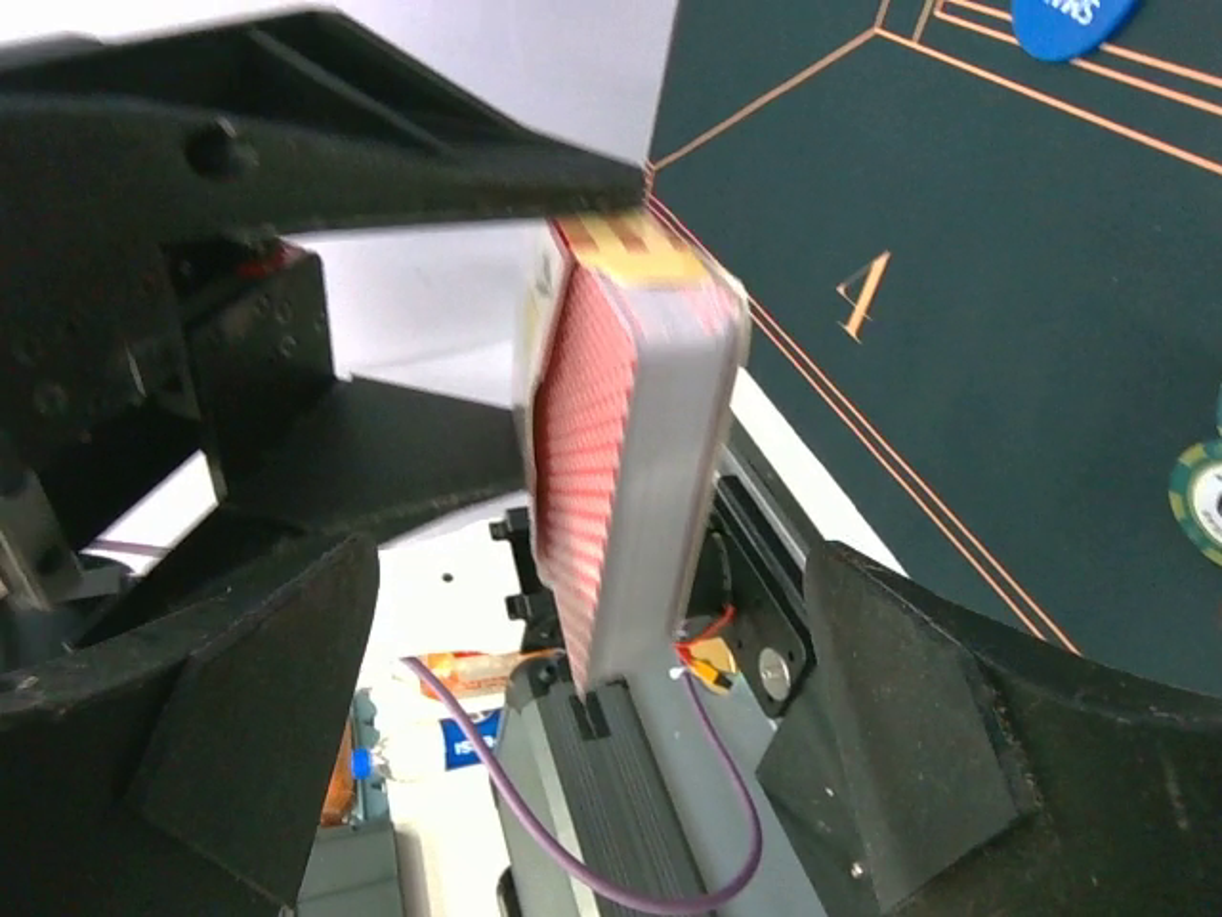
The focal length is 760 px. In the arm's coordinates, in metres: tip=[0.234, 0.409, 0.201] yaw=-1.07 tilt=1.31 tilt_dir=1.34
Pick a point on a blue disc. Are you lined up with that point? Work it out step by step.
Blue disc: at (1054, 29)
Spot straight below the gripper: (1205, 487)
Offset right in the picture ≈ -0.066 m
Offset up in the picture ≈ 0.144 m
Picture right, in the arm's axes = (cos(yaw), sin(yaw)) = (cos(-1.07), sin(-1.07)) = (0.480, -0.877)
Picture up, in the arm's axes = (-sin(yaw), cos(yaw)) = (0.877, 0.480)
Move = offset right × picture right + offset up × picture up = -0.066 × (0.480, -0.877) + 0.144 × (0.877, 0.480) = (0.095, 0.127) m
New position = tip + move = (0.234, 0.409) + (0.095, 0.127) = (0.329, 0.536) m
Length of the move = √(0.095² + 0.127²) = 0.159 m
Lined up (within 0.02 m)? 0.159 ≥ 0.02, so no
